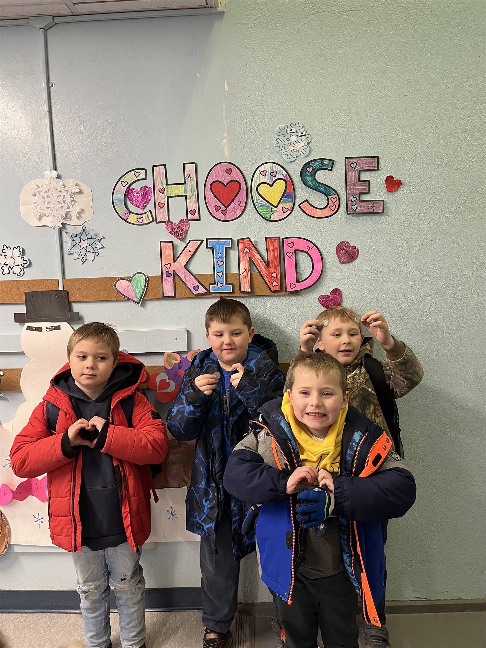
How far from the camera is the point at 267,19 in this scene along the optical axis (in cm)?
171

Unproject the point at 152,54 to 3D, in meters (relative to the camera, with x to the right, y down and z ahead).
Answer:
(-0.35, -1.05, 1.75)

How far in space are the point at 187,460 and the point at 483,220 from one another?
1510mm

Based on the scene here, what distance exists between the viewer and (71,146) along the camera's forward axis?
5.90 ft

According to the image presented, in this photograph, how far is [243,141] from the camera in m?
1.75

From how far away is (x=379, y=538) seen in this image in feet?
4.15

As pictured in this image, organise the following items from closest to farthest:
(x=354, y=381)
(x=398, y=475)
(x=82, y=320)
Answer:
1. (x=398, y=475)
2. (x=354, y=381)
3. (x=82, y=320)

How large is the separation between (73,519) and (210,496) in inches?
18.3

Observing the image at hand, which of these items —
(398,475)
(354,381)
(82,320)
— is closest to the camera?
(398,475)

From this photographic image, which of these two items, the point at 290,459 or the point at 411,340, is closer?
the point at 290,459

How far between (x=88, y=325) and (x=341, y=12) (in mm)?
1506

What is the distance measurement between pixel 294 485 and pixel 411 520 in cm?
95

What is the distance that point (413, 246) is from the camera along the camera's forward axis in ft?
5.82

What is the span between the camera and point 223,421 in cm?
162

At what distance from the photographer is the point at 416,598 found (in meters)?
1.86

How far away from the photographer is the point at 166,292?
1.81 meters

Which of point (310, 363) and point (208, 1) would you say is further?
point (208, 1)

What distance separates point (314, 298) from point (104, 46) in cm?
128

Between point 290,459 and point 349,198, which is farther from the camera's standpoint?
point 349,198

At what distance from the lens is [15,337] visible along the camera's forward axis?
1.85 meters

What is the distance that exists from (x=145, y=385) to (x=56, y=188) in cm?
87

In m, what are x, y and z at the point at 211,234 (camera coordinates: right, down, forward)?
(-0.13, -0.36, 1.80)

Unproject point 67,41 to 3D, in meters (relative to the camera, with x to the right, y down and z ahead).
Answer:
(-0.69, -1.11, 1.76)
